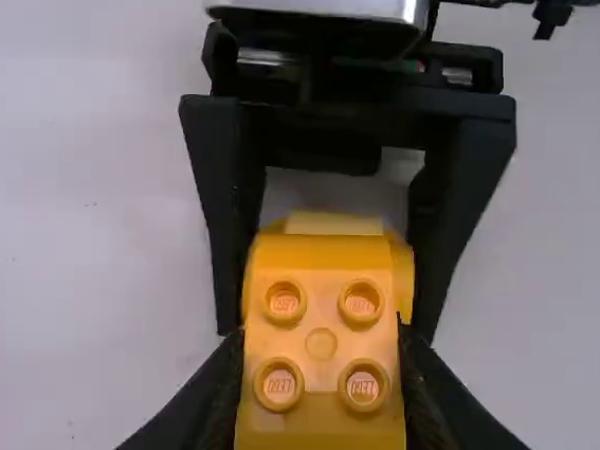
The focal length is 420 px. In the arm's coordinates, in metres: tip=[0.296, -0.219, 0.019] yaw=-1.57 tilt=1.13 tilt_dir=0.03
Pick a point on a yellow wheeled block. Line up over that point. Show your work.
Yellow wheeled block: pixel (328, 283)
Going straight down, the gripper lands at: (322, 349)
Offset right in the picture ~ 0.003 m
Offset up in the picture ~ 0.010 m
Picture right, in the arm's axes = (cos(yaw), sin(yaw)) = (cos(-1.57), sin(-1.57)) = (0.001, -1.000)
Picture up, in the arm's axes = (-sin(yaw), cos(yaw)) = (1.000, 0.001)
Move = offset right * picture right + offset up * picture up = 0.003 * (0.001, -1.000) + 0.010 * (1.000, 0.001) = (0.010, -0.003) m
Target = tip + move = (0.296, -0.219) + (0.010, -0.003) = (0.306, -0.222) m
Length of the move = sqrt(0.010**2 + (-0.003)**2) = 0.010 m
Lined up already (within 0.02 m)? 0.010 < 0.02, so yes
